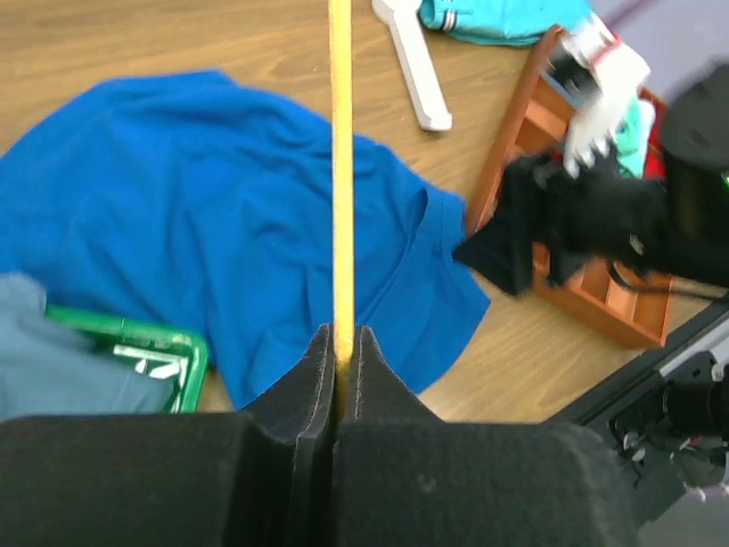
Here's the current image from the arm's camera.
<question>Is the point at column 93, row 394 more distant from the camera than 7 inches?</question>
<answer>yes</answer>
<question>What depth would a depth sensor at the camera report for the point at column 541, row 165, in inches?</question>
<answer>10.6 inches</answer>
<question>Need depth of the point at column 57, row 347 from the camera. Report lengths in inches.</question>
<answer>11.2 inches</answer>
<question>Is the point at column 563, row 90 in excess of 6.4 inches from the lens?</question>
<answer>yes</answer>
